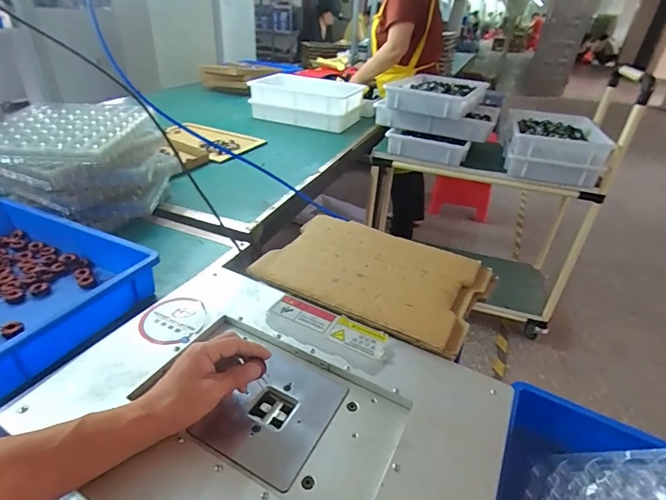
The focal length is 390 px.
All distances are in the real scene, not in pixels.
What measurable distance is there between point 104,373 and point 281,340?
0.734 ft

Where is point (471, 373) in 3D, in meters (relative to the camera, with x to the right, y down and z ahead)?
(0.183, 0.163, 0.513)

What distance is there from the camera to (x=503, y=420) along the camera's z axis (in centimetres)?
45.4

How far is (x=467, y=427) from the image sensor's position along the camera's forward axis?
1.456ft

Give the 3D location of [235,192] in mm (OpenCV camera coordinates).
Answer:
(-323, -191, 1290)

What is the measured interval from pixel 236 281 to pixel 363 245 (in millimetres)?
246

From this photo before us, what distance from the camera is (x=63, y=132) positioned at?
31.05 inches

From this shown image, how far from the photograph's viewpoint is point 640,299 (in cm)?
188.8

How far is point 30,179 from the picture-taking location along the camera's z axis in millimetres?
727

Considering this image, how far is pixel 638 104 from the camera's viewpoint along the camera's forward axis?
1.128 meters

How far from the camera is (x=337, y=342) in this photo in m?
0.549

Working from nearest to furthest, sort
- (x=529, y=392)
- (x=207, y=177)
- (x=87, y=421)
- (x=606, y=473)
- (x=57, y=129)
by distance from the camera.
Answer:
(x=87, y=421)
(x=606, y=473)
(x=529, y=392)
(x=57, y=129)
(x=207, y=177)

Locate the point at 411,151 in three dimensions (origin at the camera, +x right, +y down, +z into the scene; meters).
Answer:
(0.283, -0.356, 1.401)

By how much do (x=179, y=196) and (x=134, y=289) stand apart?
0.597m

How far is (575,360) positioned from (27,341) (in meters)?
1.744

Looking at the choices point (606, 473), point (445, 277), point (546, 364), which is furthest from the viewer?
point (546, 364)

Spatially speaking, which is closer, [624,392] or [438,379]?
[438,379]

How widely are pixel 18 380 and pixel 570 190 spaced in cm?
145.0

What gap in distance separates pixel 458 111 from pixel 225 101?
1115 millimetres

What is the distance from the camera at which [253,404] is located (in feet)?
1.582

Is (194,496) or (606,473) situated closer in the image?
(194,496)

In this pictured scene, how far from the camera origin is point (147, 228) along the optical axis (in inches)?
32.86

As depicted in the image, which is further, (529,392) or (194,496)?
(529,392)
